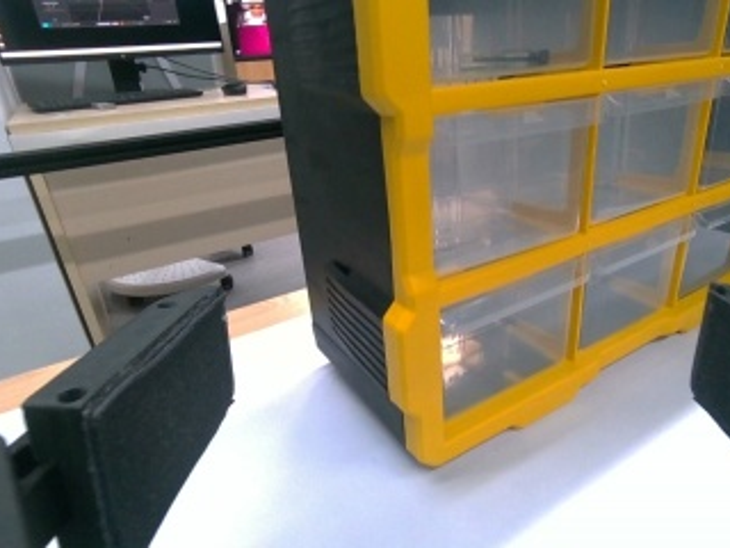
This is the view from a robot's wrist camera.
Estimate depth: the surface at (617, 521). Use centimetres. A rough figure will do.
Around 25 cm
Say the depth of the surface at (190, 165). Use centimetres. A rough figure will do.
Around 137 cm
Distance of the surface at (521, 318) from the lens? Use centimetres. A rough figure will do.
Around 30 cm
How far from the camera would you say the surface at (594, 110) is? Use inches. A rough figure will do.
Around 10 in
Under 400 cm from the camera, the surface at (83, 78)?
Yes
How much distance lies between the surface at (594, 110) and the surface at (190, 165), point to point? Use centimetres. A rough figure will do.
Around 127 cm
